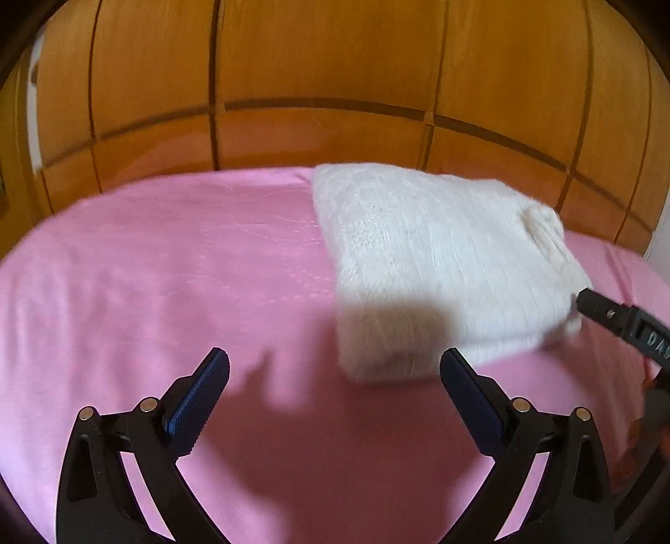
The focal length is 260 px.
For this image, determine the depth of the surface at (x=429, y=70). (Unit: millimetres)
305 mm
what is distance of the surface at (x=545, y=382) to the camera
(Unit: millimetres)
137 mm
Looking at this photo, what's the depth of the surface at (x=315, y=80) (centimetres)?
32.4 cm
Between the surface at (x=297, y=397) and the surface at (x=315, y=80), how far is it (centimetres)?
43.3 cm
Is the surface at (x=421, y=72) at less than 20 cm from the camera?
no
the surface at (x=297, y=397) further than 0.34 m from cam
no
